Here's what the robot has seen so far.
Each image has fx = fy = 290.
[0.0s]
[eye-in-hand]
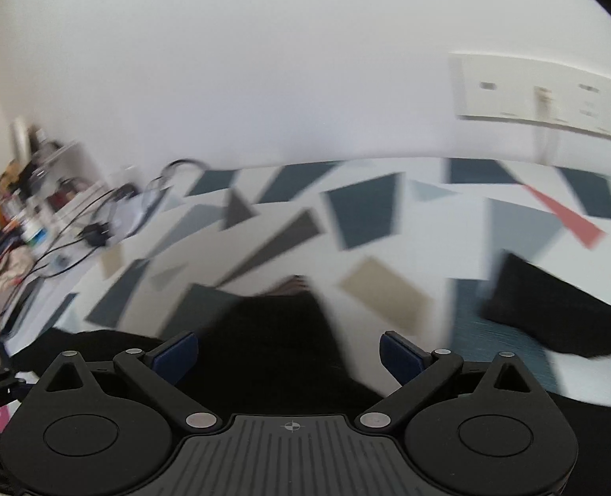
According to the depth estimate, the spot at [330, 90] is 392 mm from the camera.
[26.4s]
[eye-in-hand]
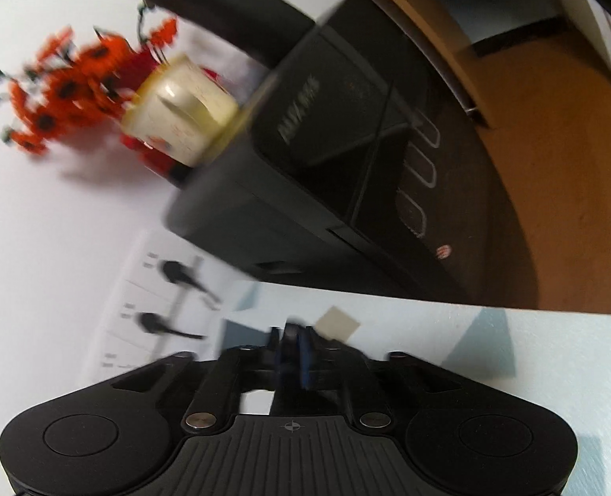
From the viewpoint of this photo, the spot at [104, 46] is 231 mm away.
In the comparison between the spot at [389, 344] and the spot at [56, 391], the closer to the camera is the spot at [389, 344].
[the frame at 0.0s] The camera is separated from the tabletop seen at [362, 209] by 337 mm.
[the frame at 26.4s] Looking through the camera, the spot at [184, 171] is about 314 mm away.
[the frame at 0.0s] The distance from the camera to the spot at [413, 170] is 375 mm.
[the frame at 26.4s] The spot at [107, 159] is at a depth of 370 mm.
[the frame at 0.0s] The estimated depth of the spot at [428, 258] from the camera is 256 mm.
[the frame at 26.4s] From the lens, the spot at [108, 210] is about 368 mm away.
